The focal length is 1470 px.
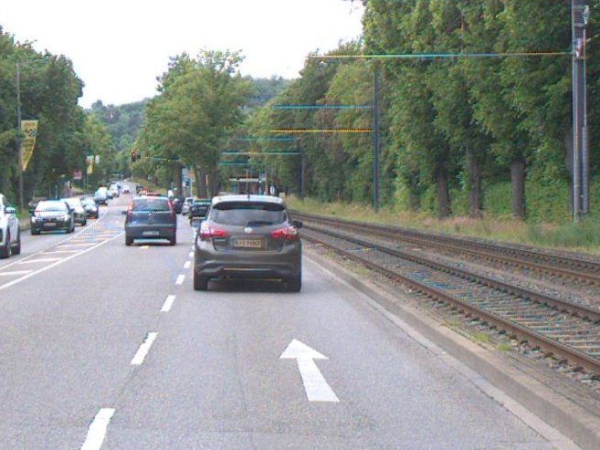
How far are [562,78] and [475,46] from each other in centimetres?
884

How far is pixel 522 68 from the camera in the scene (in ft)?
166

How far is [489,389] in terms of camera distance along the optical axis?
11999mm

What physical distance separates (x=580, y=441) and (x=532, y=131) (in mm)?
42371

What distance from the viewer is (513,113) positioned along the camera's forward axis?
2273 inches

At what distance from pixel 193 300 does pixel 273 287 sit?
3601 millimetres

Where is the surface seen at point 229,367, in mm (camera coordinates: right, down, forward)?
(-640, 1229, 13383)

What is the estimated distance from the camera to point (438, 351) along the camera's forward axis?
48.9 ft

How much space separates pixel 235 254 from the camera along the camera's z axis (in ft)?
75.6

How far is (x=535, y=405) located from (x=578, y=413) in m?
1.15

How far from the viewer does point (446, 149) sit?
73978mm

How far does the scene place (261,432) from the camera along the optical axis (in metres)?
9.65

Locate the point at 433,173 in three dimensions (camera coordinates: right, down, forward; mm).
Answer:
(6769, -2459, 74733)

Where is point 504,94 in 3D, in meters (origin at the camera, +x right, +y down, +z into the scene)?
(8.03, -4.89, 57.99)

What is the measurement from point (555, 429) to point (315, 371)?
3646mm

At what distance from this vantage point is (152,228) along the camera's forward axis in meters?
45.3

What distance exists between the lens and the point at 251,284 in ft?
84.5
